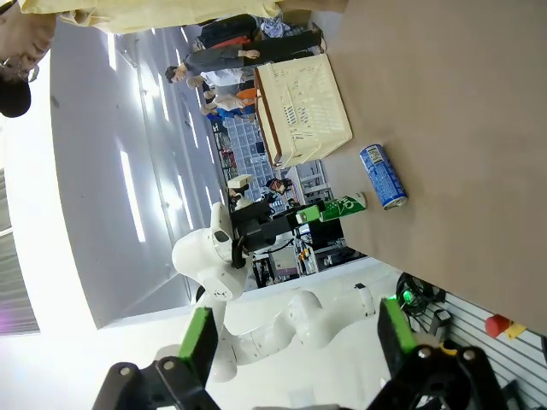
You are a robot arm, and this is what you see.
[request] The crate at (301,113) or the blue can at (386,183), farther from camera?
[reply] The crate is further.
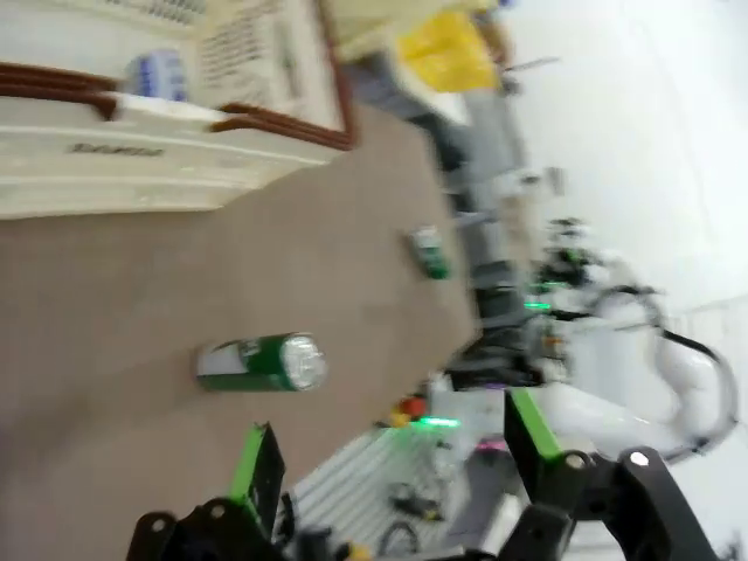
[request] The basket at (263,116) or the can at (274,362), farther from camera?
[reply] The can is further.
